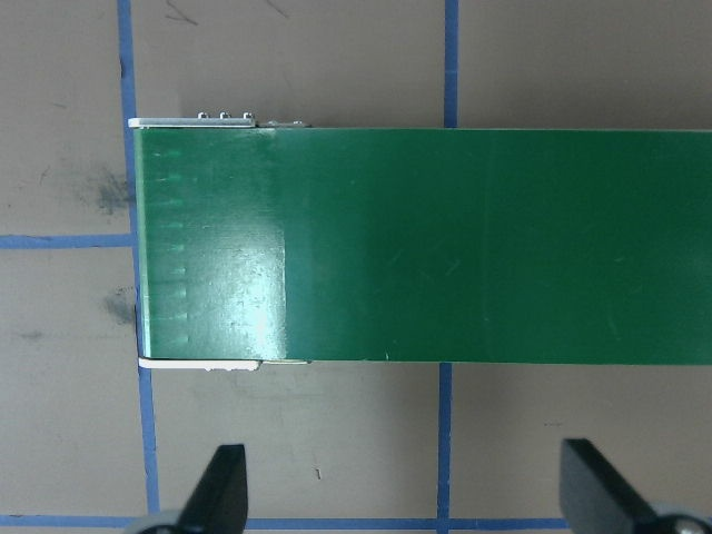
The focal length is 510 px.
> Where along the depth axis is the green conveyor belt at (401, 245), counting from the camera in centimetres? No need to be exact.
33
